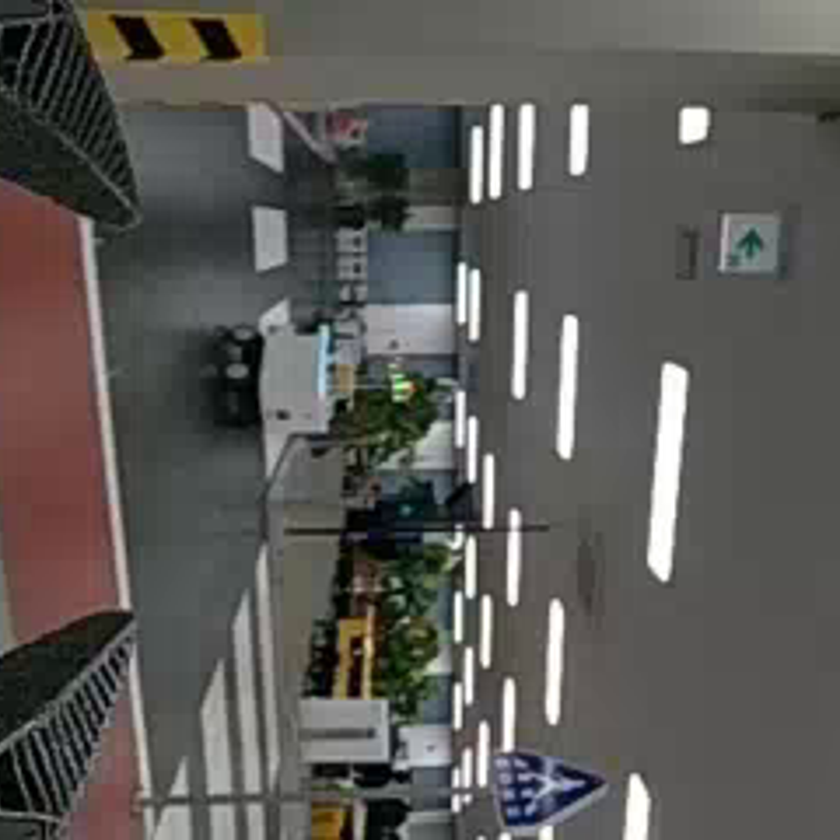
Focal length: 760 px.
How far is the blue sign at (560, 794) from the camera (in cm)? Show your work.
Physical size ≈ 45.5 cm
Edge pixels: (495, 794), (603, 794)
Size in the image = 603 - 495 = 108 px
Distance = focal length × physical size / size in the image = 760 × 45.5 / 108 = 320.2 cm
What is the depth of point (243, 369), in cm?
518.8
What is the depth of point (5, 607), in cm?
218.6
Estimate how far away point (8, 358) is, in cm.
223.2
